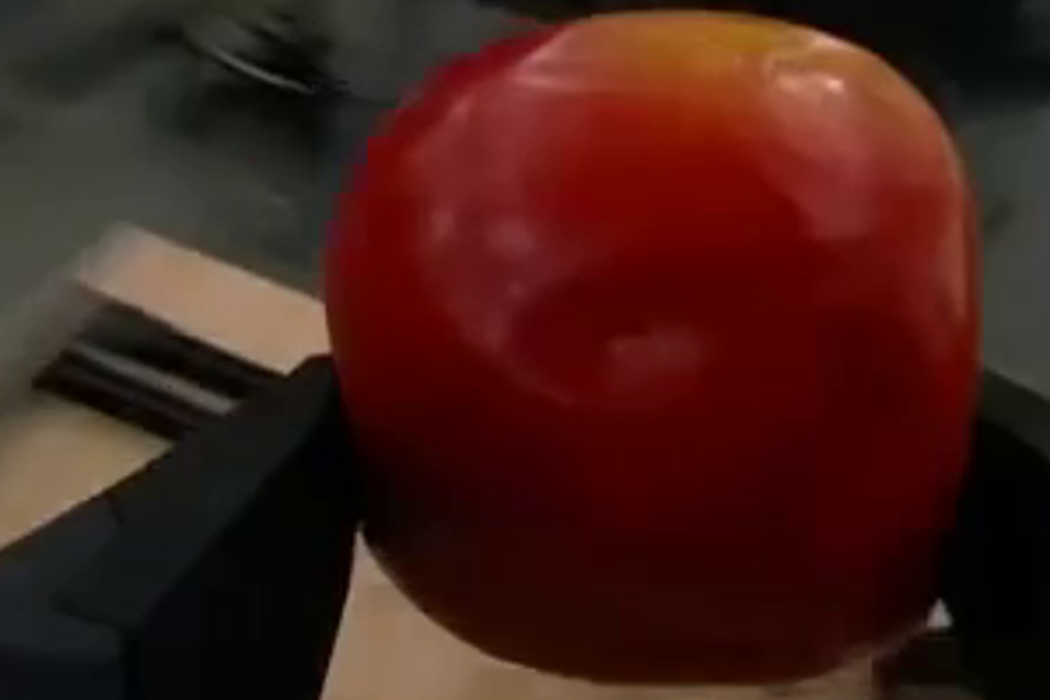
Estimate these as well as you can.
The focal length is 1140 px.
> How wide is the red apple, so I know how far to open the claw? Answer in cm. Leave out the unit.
4.9
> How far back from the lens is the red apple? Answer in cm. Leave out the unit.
7.8
